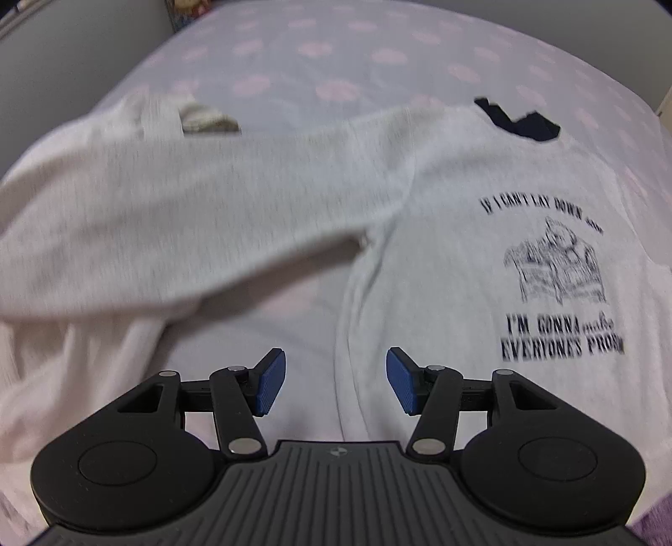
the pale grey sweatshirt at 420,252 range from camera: 28 cm
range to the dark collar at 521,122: 38 cm
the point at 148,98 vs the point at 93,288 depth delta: 12 cm
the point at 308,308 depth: 28 cm
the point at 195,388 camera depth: 9 cm
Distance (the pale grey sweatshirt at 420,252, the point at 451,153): 15 cm
